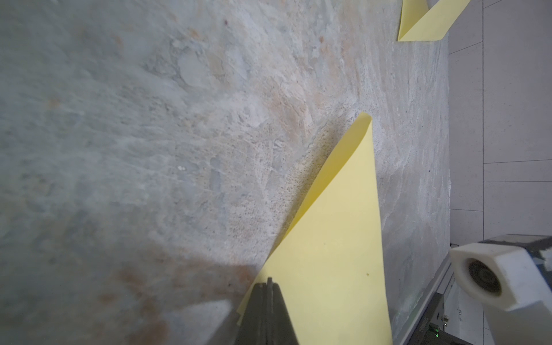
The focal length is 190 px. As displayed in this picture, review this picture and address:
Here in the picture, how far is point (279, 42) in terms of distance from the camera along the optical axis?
0.098 metres

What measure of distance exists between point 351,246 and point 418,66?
242mm

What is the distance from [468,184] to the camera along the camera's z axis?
1.414 feet

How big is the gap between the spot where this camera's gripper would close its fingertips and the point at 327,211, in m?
0.054

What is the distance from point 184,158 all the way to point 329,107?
3.77 inches

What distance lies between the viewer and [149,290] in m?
0.064

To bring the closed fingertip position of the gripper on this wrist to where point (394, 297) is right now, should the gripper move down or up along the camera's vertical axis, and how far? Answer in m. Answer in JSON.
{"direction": "down", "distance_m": 0.073}

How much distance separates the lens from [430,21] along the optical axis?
0.231m

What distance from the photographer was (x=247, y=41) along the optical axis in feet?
0.284

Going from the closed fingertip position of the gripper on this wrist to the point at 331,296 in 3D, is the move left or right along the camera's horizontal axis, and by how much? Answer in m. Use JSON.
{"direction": "right", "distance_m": 0.040}

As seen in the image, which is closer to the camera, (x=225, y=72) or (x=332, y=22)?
(x=225, y=72)

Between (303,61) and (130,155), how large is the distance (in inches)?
3.81

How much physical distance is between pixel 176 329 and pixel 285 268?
0.170 feet

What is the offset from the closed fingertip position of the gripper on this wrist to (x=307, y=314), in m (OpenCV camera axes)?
(0.022, 0.021, 0.014)

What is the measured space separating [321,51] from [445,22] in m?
0.282

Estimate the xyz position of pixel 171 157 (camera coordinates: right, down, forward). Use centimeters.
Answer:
(-3.4, -0.7, 6.8)

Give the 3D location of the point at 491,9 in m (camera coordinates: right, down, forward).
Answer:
(0.436, -0.312, 0.378)

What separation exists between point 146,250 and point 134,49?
6.1 cm

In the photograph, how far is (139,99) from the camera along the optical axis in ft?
0.204

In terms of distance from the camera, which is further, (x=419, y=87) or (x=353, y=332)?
(x=419, y=87)

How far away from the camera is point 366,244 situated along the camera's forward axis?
14.8 cm

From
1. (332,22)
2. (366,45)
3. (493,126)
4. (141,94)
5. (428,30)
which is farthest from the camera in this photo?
(493,126)

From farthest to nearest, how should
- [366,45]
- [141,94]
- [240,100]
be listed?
[366,45] > [240,100] > [141,94]

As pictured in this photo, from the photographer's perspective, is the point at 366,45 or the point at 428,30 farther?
the point at 428,30

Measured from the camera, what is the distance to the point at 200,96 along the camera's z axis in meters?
0.074

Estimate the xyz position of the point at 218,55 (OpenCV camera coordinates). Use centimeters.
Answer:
(-2.0, -4.7, 7.8)

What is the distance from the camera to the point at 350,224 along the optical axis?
13.3cm
